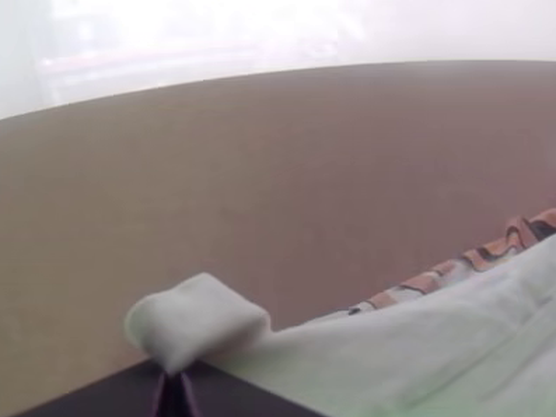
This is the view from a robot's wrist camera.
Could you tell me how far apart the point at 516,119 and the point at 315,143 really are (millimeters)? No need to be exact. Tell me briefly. Just about 255 mm.
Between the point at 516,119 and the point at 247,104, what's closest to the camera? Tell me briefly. Pretty sure it's the point at 247,104.
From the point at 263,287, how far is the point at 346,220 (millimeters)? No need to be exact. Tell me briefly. It's about 86 mm.
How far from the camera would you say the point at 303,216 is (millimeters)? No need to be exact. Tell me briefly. Maybe 350 mm.
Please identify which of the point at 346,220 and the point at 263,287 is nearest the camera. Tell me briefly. The point at 263,287 is nearer.
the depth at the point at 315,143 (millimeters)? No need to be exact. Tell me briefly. Around 399 mm.
